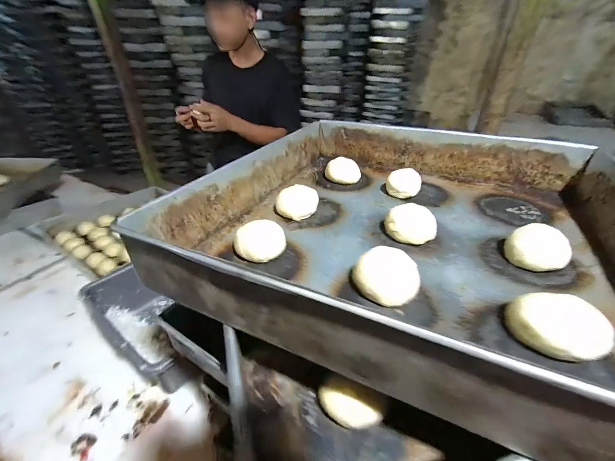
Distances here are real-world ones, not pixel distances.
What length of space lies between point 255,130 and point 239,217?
95.2cm

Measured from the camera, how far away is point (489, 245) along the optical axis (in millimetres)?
319

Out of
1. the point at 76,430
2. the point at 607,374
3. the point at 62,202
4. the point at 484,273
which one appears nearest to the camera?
the point at 607,374

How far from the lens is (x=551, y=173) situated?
41.5 cm

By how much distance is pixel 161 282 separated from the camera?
23.7 cm

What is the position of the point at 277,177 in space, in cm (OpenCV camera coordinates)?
(-4.6, -8.0, 43.6)

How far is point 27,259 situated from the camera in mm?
851

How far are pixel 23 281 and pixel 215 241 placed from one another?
0.832 m

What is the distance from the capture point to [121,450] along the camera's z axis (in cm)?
47.8

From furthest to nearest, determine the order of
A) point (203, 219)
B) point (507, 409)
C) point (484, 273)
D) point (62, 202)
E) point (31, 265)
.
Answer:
point (62, 202), point (31, 265), point (203, 219), point (484, 273), point (507, 409)

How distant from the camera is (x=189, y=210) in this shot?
29.7cm

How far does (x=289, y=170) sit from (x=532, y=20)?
3.490ft

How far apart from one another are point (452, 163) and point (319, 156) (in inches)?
9.08

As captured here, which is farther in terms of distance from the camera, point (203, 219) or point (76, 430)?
point (76, 430)

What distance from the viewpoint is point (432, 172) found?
1.595 feet

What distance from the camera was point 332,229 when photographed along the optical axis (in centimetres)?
35.1

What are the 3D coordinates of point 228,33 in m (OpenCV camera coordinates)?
(-0.287, -0.709, 1.037)

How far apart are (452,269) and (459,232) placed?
0.252 feet

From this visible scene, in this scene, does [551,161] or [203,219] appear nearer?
[203,219]

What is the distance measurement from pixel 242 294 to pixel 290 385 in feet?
0.372

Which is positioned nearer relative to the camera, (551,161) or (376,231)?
(376,231)

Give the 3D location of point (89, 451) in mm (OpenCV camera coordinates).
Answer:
(-363, 367, 479)

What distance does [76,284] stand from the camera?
2.667 feet
